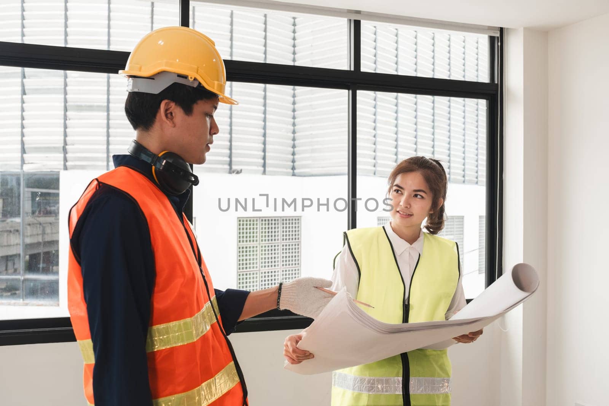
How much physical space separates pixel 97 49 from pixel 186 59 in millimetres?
1541

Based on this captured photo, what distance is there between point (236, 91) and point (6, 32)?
1.18 meters

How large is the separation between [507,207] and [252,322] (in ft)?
6.18

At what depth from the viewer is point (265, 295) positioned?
1354 mm

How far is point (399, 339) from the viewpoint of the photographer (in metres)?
1.18

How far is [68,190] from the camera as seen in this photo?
2350 mm

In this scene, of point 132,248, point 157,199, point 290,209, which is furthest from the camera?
point 290,209

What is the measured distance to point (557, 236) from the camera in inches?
115

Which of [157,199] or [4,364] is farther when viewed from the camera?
[4,364]

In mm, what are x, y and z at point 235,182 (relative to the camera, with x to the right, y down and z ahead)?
(-407, -122, 2639)

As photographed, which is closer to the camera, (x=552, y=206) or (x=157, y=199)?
(x=157, y=199)

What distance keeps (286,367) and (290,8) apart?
2052mm

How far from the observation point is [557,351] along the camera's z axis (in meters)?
2.91

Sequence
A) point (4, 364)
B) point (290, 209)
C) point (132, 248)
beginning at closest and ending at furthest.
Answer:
point (132, 248) → point (4, 364) → point (290, 209)

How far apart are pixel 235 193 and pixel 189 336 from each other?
1724 mm

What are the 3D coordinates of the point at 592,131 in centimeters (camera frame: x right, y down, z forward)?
(175, -44, 271)

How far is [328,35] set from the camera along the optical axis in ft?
9.11

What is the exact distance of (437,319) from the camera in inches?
66.2

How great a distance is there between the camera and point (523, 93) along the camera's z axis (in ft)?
9.65

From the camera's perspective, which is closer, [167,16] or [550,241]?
[167,16]

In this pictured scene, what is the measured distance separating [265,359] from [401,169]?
56.2 inches

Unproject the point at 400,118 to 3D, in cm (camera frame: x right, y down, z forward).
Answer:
(65, -56, 299)

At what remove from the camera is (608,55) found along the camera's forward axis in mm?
2619
